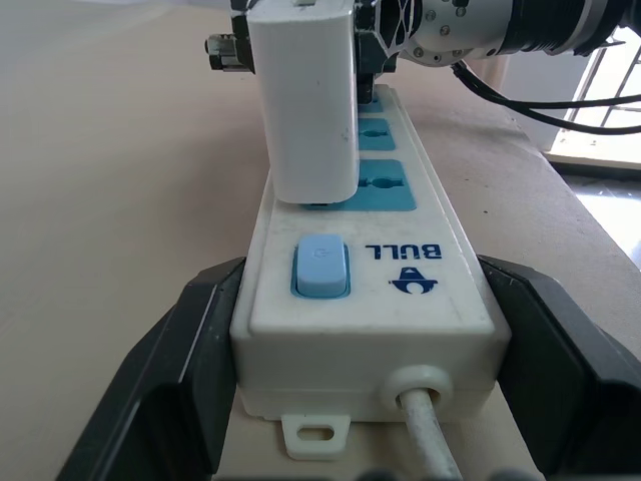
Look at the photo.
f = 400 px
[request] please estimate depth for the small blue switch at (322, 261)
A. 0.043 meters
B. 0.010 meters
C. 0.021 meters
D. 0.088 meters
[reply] D
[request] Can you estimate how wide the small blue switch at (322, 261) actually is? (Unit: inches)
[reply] 0.4 inches
